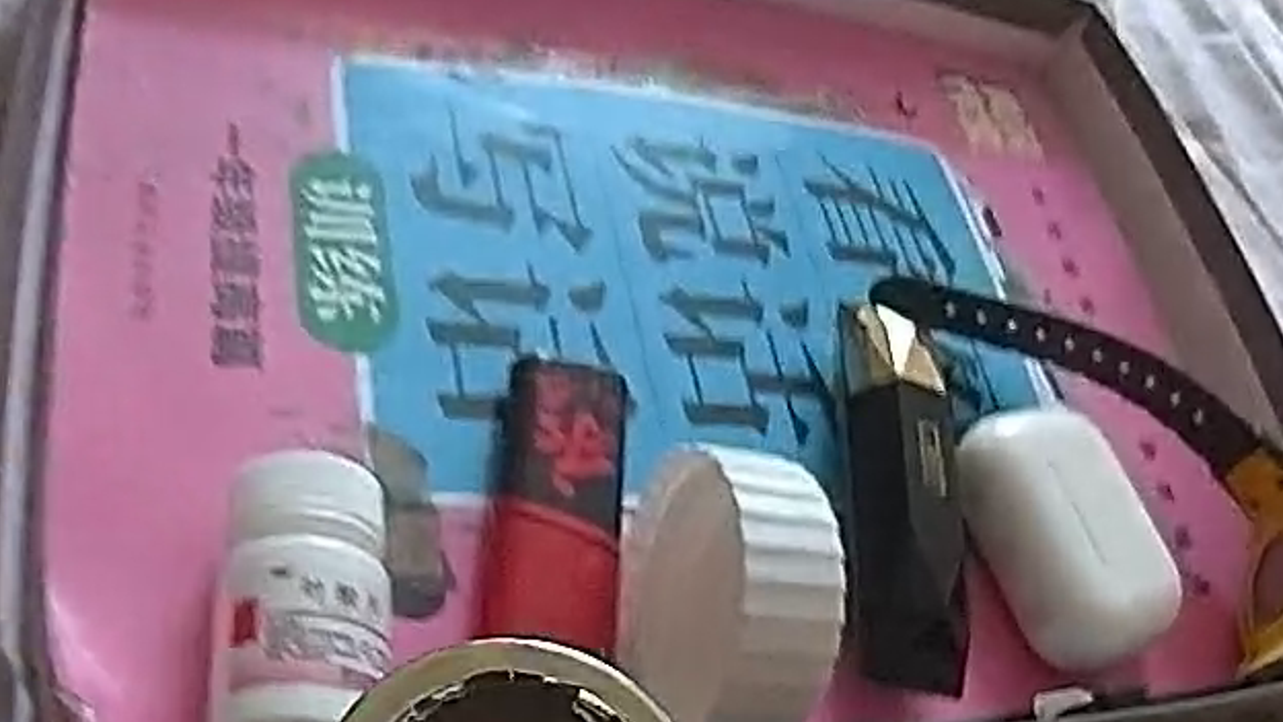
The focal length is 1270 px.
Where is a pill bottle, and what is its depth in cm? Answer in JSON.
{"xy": [305, 581], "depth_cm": 18.1}
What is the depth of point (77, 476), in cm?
20.5
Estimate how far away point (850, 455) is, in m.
0.261
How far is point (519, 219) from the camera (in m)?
0.269
